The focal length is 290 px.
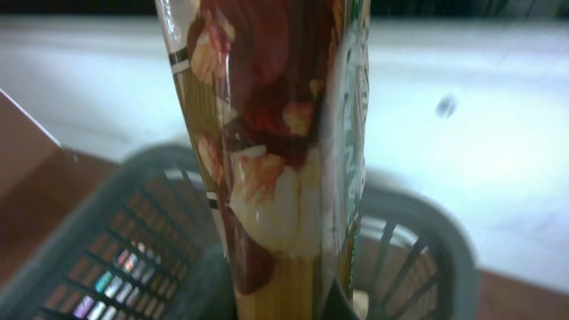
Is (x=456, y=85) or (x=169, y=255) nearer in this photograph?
(x=456, y=85)

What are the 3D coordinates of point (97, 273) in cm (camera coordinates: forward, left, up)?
(38.5, 24.9, -15.4)

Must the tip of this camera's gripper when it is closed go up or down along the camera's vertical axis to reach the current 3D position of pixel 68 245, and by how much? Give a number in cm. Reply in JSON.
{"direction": "down", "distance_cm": 7.1}

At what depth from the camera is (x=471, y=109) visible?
283 millimetres

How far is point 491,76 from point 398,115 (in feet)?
0.301

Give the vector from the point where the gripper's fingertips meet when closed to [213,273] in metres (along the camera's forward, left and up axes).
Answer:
(0.429, 0.124, -0.174)

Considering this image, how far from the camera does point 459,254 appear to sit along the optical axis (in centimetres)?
25.7

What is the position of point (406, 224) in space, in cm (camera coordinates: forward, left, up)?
(30.3, -13.2, -6.9)

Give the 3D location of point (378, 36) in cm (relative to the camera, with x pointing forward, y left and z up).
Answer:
(27.0, -9.1, 11.5)

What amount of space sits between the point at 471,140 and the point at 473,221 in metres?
0.166

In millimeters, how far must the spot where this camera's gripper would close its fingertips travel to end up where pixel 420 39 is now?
249

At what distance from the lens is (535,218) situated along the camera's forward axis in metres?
0.356

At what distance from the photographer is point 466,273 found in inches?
9.63

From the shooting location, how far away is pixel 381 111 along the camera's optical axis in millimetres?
329

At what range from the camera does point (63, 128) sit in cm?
82.3

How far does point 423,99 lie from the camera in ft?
0.972

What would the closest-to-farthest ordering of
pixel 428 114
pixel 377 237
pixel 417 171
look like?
pixel 428 114 < pixel 377 237 < pixel 417 171

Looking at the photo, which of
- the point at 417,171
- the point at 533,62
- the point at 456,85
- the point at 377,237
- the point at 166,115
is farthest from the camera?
the point at 166,115

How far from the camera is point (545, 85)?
24.3 centimetres

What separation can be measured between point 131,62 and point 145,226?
25.9cm

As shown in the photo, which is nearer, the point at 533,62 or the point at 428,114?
the point at 533,62

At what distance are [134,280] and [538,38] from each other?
55.9 cm

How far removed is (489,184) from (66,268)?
0.522 meters

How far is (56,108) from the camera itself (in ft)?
2.401

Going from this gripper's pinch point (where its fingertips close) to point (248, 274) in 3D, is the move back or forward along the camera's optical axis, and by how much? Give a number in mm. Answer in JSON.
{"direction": "back", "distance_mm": 30}

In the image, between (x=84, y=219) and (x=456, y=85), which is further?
(x=84, y=219)

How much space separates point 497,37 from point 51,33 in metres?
0.643
